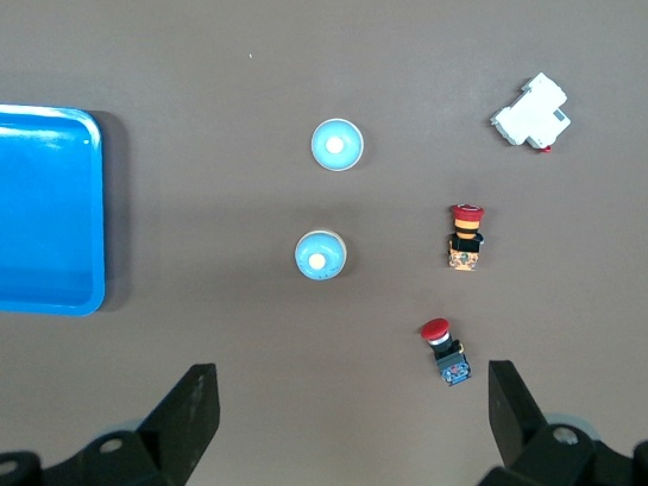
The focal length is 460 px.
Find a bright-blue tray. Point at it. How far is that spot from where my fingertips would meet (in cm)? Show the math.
Where the fingertips would meet: pixel (352, 370), depth ≈ 16.4 cm
Bright-blue tray: pixel (51, 156), depth ≈ 58.6 cm
Ahead = object depth − fingertip depth = 58.6 − 16.4 = 42.2 cm
Right of the fingertips ≈ -41.6 cm
Down from the fingertips ≈ -12.0 cm
Straight-line distance = √(ahead² + right² + down²) = √(42.2² + (-41.6)² + (-12.0)²) = 60.5 cm
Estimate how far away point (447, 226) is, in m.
0.582
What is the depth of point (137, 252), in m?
0.603
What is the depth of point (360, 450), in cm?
62.6
